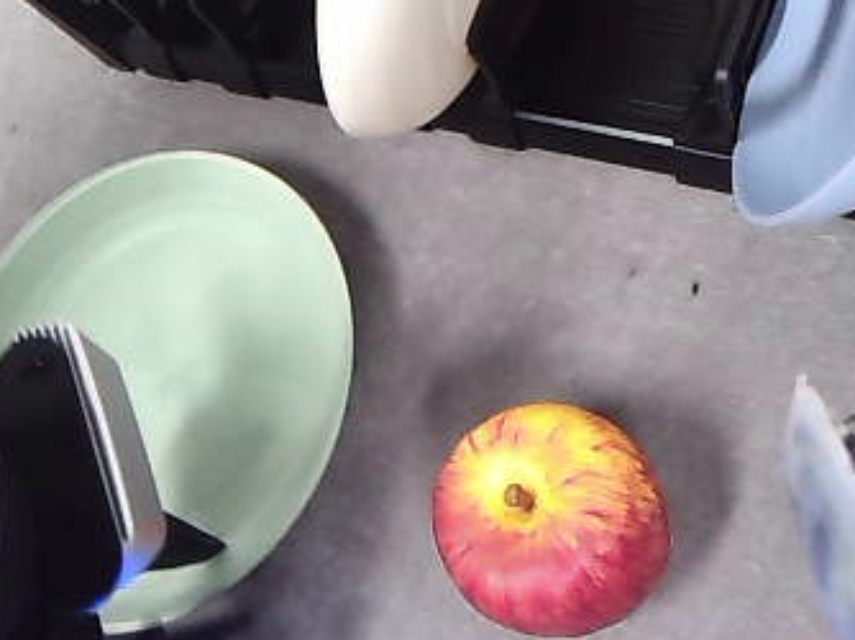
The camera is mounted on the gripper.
Am I right that the apple at <554, 518> is wider than 4 cm? Reply YES or NO.
YES
Could you figure out which of the apple at <554, 518> and the rack at <638, 19> is farther away?
The rack
What's the camera's distance to the green plate at <177, 313>?
51.1 cm
